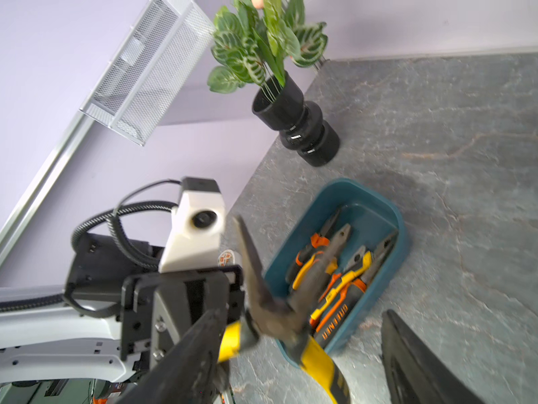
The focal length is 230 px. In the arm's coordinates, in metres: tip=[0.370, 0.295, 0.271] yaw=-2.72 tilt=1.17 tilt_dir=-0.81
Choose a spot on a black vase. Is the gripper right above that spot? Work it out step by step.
Black vase: at (292, 115)
Going straight down, the gripper lands at: (437, 348)
Gap right in the image ≈ -0.109 m
Gap up in the image ≈ 0.332 m
Image right, in the arm's axes = (cos(yaw), sin(yaw)) = (cos(-2.72), sin(-2.72)) = (-0.912, -0.409)
Image up, in the arm's axes = (-sin(yaw), cos(yaw)) = (0.409, -0.912)
Move = gap right × image right + gap up × image up = -0.109 × (-0.912, -0.409) + 0.332 × (0.409, -0.912) = (0.235, -0.258) m
Target = tip + move = (0.370, 0.295) + (0.235, -0.258) = (0.605, 0.037) m
Distance to move = √(0.235² + (-0.258)²) = 0.349 m
Lined up (within 0.02 m)? 0.349 ≥ 0.02, so no
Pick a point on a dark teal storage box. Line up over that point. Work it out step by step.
Dark teal storage box: at (373, 215)
Going straight down, the gripper lands at: (437, 348)
Gap right in the image ≈ -0.040 m
Gap up in the image ≈ 0.173 m
Image right, in the arm's axes = (cos(yaw), sin(yaw)) = (cos(-2.72), sin(-2.72)) = (-0.912, -0.409)
Image up, in the arm's axes = (-sin(yaw), cos(yaw)) = (0.409, -0.912)
Move = gap right × image right + gap up × image up = -0.040 × (-0.912, -0.409) + 0.173 × (0.409, -0.912) = (0.107, -0.141) m
Target = tip + move = (0.370, 0.295) + (0.107, -0.141) = (0.477, 0.154) m
Distance to move = √(0.107² + (-0.141)²) = 0.177 m
Lined up to begin with (within 0.02 m)? 0.177 ≥ 0.02, so no
